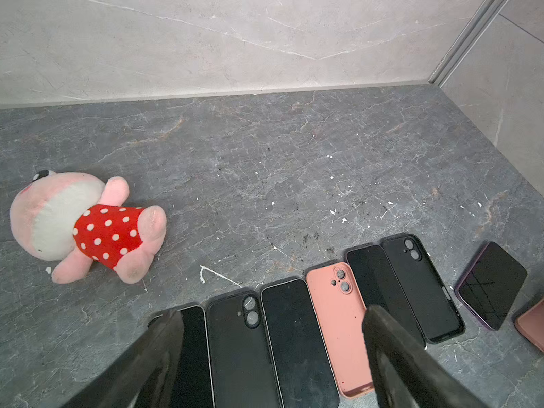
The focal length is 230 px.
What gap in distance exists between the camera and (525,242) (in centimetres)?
44.0

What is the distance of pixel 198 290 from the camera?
329 millimetres

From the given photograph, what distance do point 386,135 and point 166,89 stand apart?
1.740 ft

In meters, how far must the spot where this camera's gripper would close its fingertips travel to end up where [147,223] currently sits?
0.250

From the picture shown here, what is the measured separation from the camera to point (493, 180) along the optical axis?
0.513m

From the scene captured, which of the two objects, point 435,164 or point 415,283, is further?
point 435,164

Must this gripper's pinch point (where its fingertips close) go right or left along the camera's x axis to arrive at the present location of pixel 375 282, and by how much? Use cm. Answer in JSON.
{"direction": "right", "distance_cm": 16.2}

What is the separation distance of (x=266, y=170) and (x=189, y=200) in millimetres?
152

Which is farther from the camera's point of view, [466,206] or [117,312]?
[466,206]

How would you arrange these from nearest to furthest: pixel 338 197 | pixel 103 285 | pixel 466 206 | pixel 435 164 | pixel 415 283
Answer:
pixel 103 285 < pixel 415 283 < pixel 338 197 < pixel 466 206 < pixel 435 164

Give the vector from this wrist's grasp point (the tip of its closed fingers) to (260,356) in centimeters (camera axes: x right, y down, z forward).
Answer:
(-1.5, 13.5, 20.2)

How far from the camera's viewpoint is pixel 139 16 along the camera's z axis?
1.356 ft

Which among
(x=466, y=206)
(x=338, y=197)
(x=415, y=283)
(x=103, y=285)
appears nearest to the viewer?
(x=103, y=285)

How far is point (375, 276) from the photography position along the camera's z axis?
36.7 centimetres

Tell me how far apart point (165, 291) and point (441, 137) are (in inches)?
26.71

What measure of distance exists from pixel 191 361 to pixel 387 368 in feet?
0.923

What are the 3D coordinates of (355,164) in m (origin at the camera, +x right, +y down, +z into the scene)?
(0.178, -0.080, 0.484)

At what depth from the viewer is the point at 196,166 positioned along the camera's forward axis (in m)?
0.432

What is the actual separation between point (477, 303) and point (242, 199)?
1.367ft

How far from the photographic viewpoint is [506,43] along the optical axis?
56.4cm

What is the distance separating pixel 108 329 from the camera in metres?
0.295

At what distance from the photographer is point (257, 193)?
419 mm

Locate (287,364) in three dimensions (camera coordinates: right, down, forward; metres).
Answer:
(0.020, 0.191, 0.298)

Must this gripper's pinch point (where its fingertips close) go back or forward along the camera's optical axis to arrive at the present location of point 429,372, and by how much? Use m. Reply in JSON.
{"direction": "back", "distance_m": 0.035}

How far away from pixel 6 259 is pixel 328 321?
1.484 feet

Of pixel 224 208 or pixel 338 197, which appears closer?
pixel 224 208

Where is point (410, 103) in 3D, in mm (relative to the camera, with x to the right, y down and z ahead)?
(385, -263, 623)
